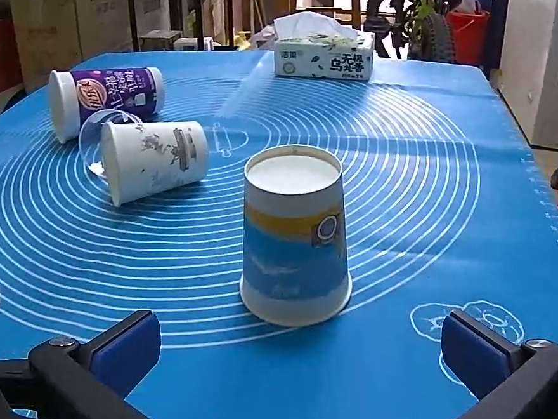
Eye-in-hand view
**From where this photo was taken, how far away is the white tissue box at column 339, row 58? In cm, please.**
It's 61.7 cm away.

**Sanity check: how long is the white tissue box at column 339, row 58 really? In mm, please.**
Looks like 134 mm.

